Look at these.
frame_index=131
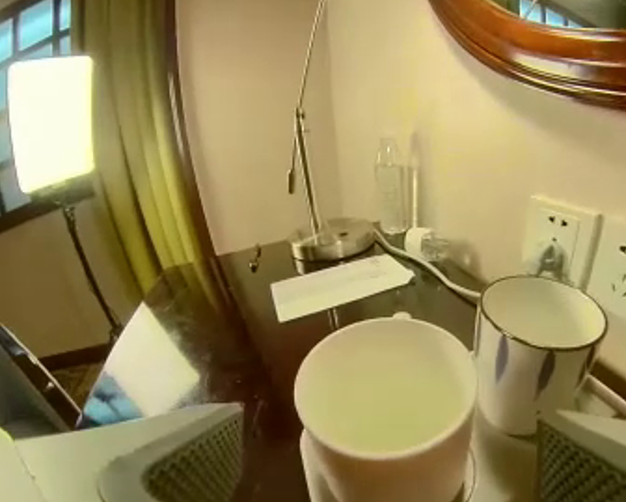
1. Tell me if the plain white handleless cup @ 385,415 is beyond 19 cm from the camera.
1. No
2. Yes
1
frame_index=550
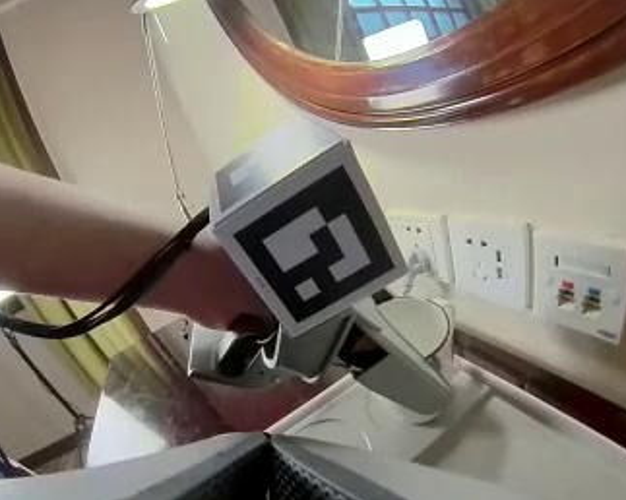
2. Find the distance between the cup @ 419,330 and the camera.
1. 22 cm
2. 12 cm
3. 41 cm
1
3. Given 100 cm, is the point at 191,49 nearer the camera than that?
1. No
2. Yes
2
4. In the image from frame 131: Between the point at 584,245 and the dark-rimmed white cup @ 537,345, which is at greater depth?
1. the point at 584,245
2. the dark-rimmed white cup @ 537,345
1
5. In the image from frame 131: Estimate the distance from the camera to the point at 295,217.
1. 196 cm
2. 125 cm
2
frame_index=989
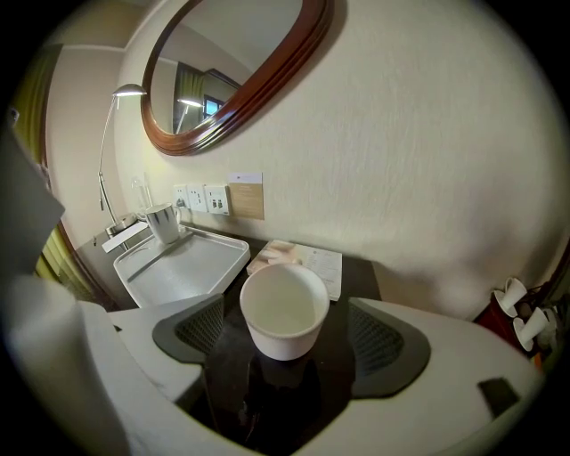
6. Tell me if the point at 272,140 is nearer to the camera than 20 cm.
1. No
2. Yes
1
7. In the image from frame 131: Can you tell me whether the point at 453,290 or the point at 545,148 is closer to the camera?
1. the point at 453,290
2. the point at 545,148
2
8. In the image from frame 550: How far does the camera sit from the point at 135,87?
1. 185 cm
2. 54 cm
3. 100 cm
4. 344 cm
3
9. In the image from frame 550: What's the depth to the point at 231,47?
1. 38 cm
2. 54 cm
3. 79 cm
2
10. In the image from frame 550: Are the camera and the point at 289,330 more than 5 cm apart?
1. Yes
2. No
1
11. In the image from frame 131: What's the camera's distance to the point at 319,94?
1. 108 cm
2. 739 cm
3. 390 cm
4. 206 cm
1
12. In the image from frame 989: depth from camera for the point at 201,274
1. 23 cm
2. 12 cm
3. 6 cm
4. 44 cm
1
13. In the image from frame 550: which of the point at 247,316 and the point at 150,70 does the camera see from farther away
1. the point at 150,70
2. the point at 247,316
1
